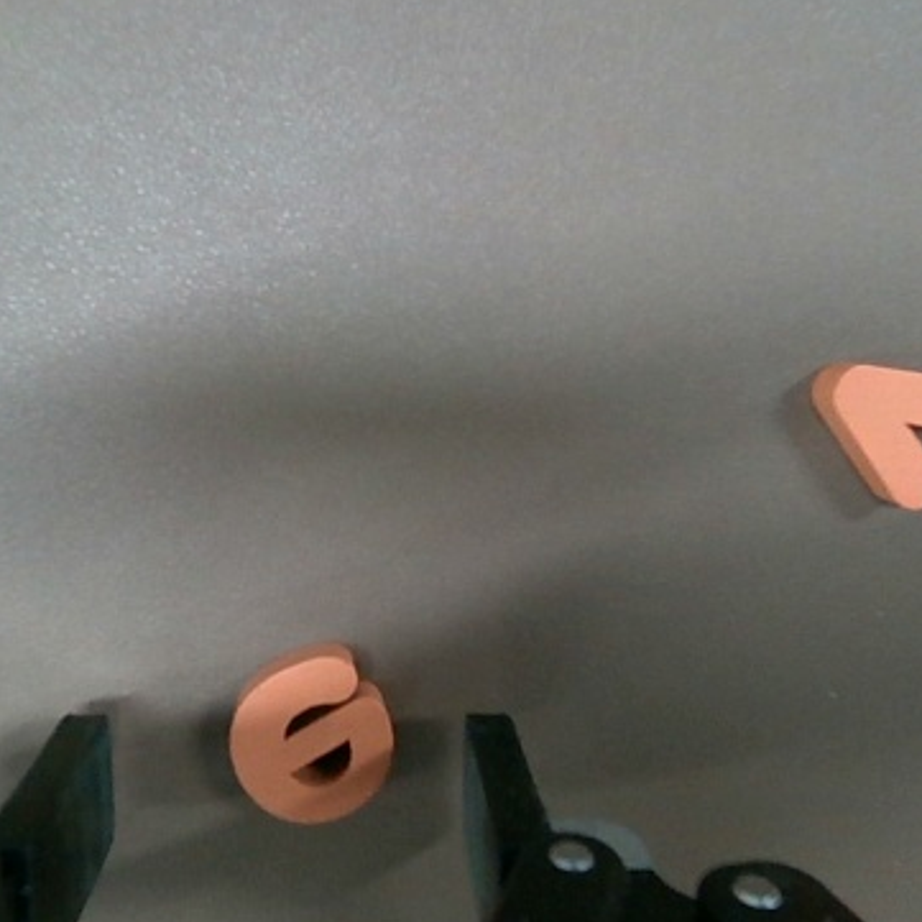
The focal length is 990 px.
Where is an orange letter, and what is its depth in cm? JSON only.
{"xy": [315, 741], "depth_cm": 15.4}
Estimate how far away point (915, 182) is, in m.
0.160
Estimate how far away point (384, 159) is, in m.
0.156
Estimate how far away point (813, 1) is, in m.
0.158
